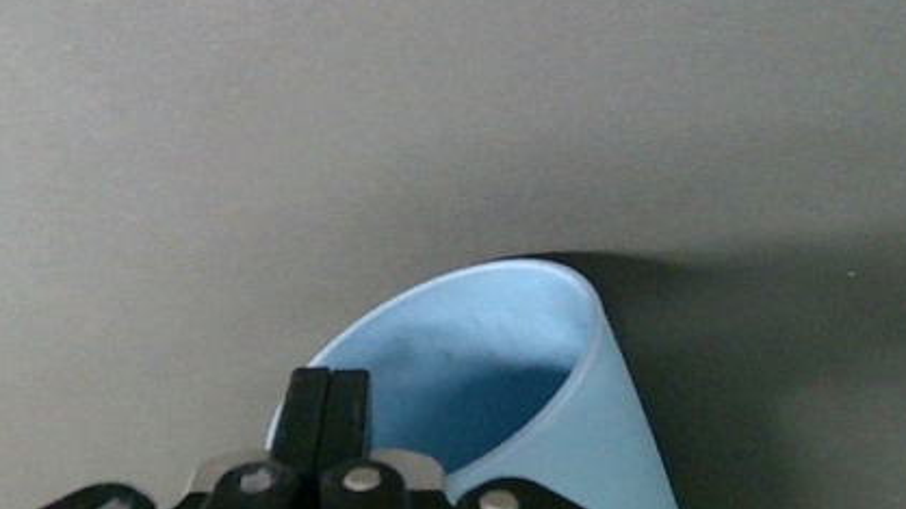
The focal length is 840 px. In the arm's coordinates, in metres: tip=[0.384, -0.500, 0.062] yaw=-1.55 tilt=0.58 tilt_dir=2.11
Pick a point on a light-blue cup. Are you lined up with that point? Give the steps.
Light-blue cup: at (497, 364)
Spot straight below the gripper: (448, 321)
Error right in the picture ≈ 0.011 m
Error up in the picture ≈ -0.012 m
Picture right, in the arm's axes = (cos(yaw), sin(yaw)) = (cos(-1.55), sin(-1.55)) = (0.021, -1.000)
Picture up, in the arm's axes = (-sin(yaw), cos(yaw)) = (1.000, 0.021)
Move = error right × picture right + error up × picture up = 0.011 × (0.021, -1.000) + (-0.012) × (1.000, 0.021) = (-0.012, -0.011) m
Goal = tip + move = (0.384, -0.500) + (-0.012, -0.011) = (0.372, -0.511) m
Distance to move = √((-0.012)² + (-0.011)²) = 0.016 m
Lined up (within 0.02 m)? 0.016 < 0.02, so yes
